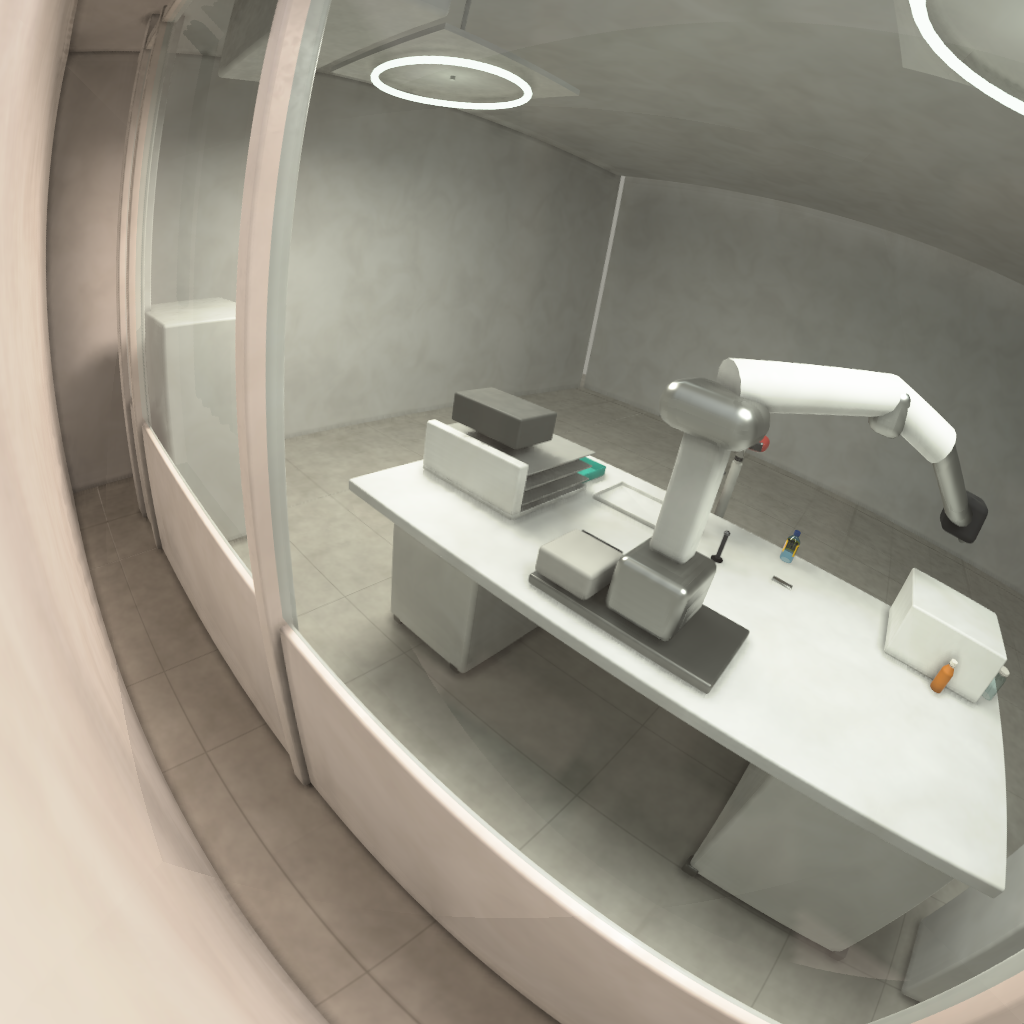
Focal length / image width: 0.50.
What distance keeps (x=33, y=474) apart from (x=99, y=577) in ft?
6.97

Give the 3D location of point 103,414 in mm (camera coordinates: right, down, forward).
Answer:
(-2879, -687, 2805)

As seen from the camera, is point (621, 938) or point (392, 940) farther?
point (392, 940)

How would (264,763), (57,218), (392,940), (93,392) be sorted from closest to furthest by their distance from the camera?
(392,940)
(264,763)
(57,218)
(93,392)

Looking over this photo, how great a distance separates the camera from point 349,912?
47.04 inches

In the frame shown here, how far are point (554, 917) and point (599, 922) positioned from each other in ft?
0.32

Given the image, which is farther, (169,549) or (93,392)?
(93,392)

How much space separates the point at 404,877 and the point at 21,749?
1427 mm

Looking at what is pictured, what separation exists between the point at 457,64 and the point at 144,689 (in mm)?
2869

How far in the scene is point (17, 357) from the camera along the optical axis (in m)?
0.61

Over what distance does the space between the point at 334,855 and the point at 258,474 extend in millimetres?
1253

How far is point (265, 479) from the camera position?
1.02 m

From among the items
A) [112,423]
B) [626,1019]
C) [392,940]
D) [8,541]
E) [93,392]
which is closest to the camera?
[8,541]

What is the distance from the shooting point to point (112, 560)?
7.692ft

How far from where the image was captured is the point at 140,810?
20.16 inches

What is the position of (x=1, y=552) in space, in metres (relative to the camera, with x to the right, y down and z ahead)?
(-0.449, 0.036, 0.295)

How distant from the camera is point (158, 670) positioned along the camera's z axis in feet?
5.99

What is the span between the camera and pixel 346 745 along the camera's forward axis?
1.14 metres

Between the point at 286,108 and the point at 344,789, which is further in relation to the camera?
the point at 344,789

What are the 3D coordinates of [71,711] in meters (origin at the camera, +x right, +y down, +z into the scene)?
(-0.468, 0.212, 0.379)

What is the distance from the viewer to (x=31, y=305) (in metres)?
0.97

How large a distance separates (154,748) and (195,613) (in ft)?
2.68

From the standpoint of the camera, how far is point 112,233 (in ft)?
7.56
